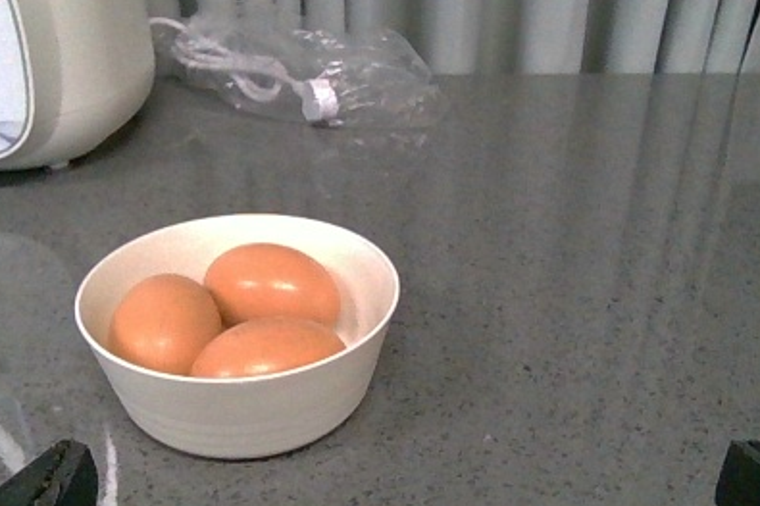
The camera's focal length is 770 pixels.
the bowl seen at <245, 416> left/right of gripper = left
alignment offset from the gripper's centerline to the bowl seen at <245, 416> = 3.6 cm left and 9.2 cm down
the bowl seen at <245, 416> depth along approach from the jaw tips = 12.2 cm
